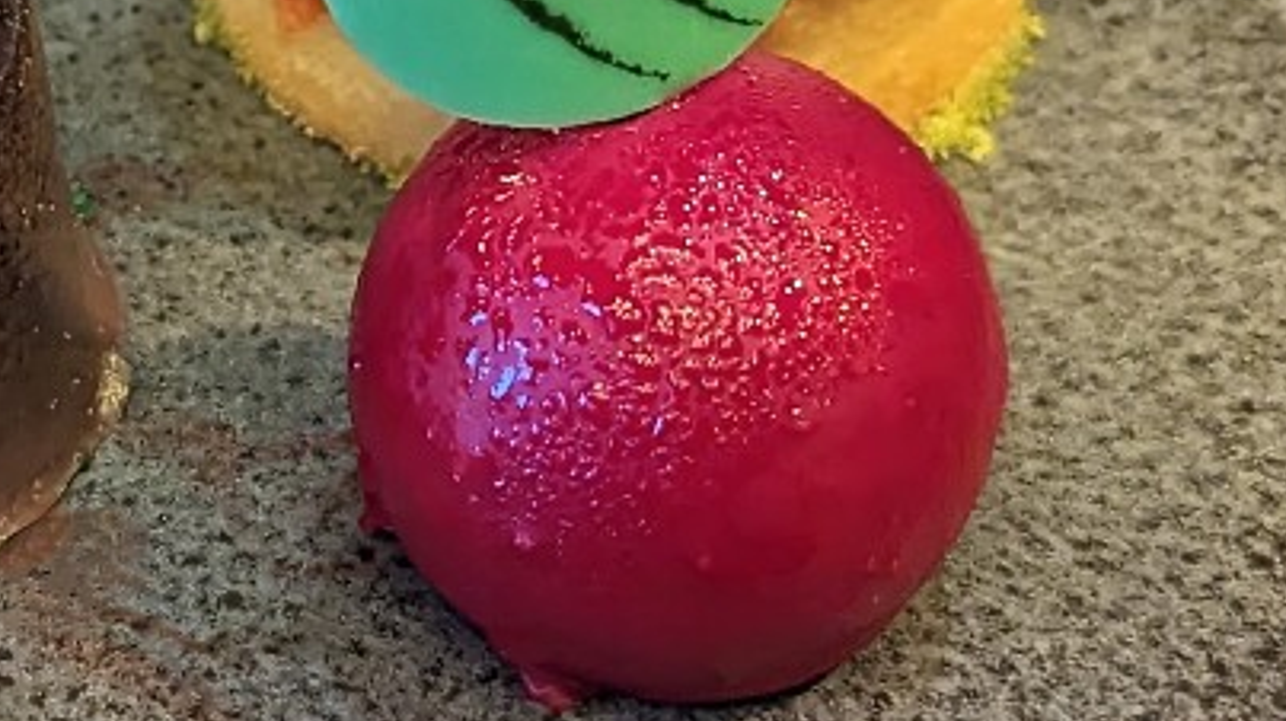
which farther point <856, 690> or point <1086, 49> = Point <1086, 49>.
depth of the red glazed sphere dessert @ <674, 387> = 34.3 cm.
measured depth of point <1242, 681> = 36.0 cm.
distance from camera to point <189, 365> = 38.7 cm.
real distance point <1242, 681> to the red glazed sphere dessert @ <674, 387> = 5.4 cm.
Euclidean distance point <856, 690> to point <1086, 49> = 8.3 cm.
